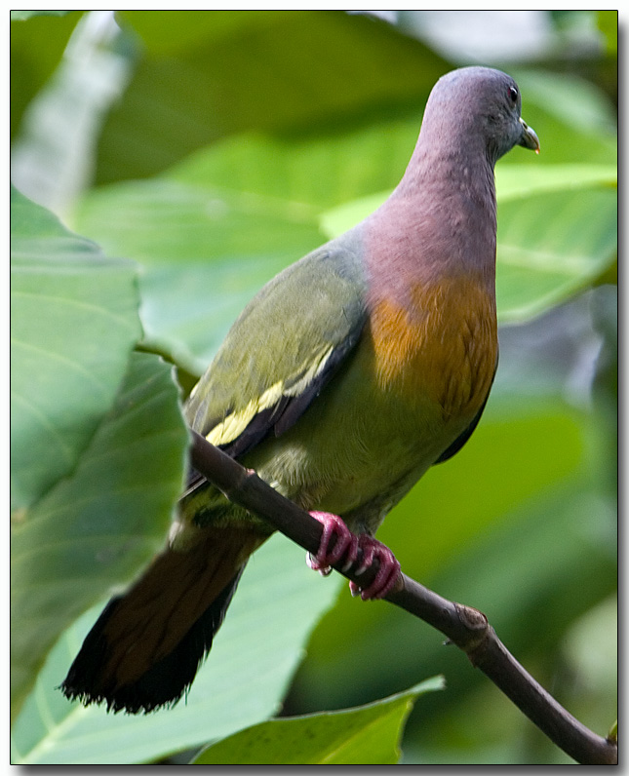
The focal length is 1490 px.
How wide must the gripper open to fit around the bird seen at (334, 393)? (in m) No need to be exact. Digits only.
0.10
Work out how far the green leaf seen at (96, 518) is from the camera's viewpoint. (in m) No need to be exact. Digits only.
0.45
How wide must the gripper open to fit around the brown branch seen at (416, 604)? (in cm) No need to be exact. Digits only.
1
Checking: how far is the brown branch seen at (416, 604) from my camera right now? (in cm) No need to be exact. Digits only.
53
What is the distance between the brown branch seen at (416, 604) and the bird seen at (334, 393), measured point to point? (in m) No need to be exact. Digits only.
0.09
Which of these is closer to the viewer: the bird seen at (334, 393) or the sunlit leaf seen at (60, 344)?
sunlit leaf
